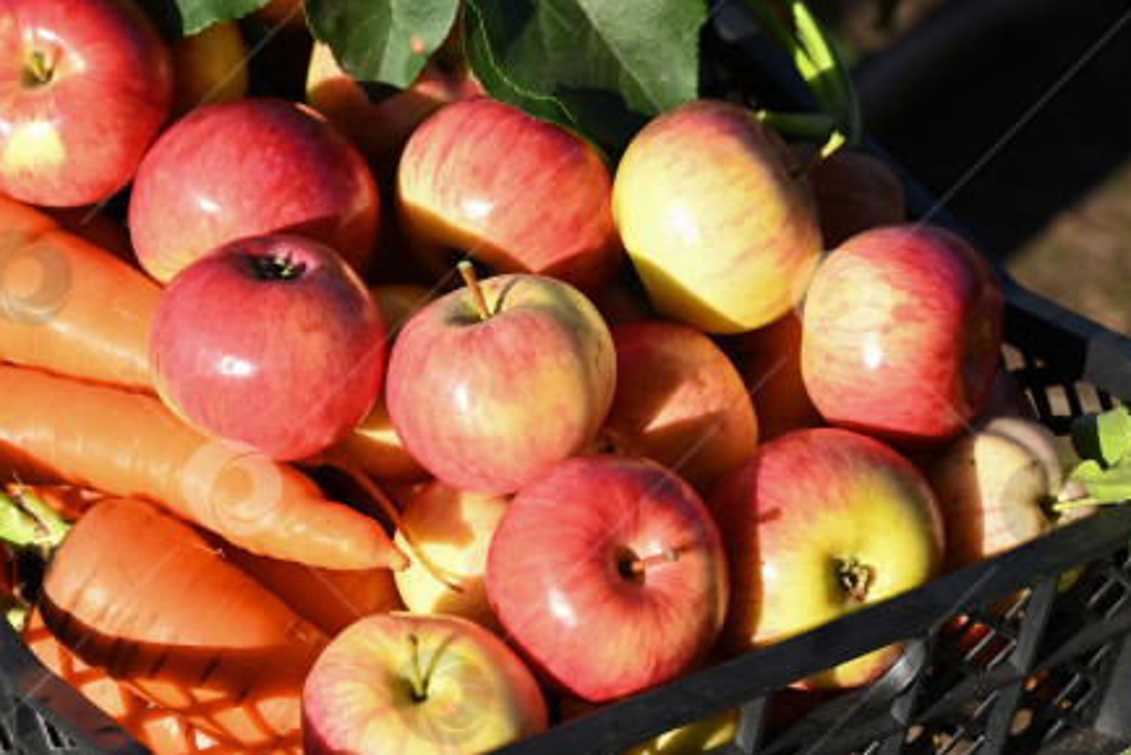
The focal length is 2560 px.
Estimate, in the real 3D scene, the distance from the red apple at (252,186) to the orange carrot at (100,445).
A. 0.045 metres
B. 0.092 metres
B
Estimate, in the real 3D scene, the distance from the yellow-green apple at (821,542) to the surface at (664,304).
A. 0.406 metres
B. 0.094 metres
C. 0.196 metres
B
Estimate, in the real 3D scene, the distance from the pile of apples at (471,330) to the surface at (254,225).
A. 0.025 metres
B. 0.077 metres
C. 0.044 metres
B
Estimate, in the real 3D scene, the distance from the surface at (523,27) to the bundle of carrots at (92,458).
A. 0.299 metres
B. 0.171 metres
B
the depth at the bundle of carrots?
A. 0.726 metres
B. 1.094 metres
A
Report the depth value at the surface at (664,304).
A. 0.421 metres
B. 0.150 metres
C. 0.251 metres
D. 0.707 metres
D
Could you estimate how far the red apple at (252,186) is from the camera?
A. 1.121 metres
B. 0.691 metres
B
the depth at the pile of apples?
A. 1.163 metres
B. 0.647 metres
B
